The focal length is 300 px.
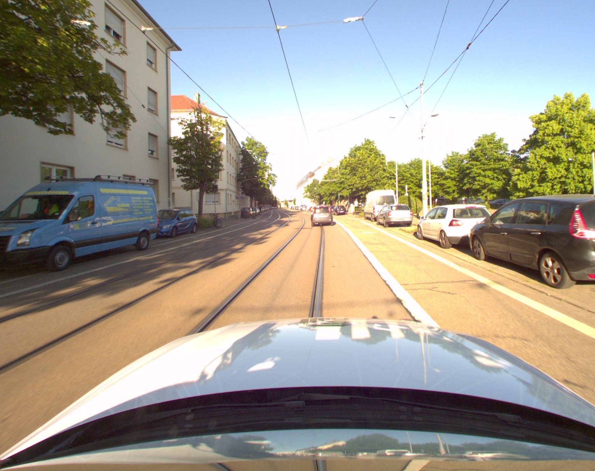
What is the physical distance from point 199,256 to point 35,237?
3.94 meters

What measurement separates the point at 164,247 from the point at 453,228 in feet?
37.2

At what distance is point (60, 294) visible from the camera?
6.15 metres

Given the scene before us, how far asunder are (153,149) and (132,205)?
39.9 feet

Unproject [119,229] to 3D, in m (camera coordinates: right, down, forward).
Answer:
(-6.19, -0.26, 11.05)

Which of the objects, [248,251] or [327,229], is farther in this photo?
[327,229]

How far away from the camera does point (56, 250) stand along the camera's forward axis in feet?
28.4

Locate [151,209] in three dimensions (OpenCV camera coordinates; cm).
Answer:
(-605, -114, 1303)

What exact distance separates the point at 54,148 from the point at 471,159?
51.6 meters

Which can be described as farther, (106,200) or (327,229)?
(327,229)

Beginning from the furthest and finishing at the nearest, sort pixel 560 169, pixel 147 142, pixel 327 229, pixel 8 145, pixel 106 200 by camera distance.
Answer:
pixel 560 169
pixel 147 142
pixel 327 229
pixel 8 145
pixel 106 200

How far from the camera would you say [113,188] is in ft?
35.7

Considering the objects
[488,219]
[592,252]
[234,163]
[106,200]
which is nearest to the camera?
[592,252]

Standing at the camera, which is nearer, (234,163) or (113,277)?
(113,277)

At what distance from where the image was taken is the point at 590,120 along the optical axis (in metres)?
30.4

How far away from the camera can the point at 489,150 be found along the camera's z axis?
136 feet

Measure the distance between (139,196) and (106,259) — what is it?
2729mm

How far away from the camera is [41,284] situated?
23.9ft

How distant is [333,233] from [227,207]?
31.4m

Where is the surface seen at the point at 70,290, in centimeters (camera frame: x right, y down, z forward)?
(-448, 104, 649)

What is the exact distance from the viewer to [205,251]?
11.1m

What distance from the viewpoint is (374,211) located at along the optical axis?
24109 millimetres

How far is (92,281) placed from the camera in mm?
7175
